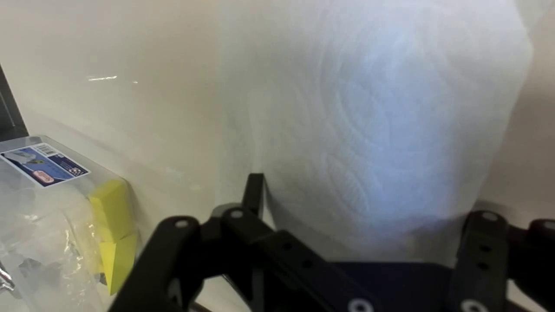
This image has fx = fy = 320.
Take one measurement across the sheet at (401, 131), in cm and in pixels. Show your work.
True span ~ 15.4 cm
Edge pixels: (223, 130), (505, 133)
Apparent span = sqrt((505 - 223)**2 + (133 - 130)**2) = 282 px
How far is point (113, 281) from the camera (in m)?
0.340
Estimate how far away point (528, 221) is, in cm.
14.4
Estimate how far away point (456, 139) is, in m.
0.131
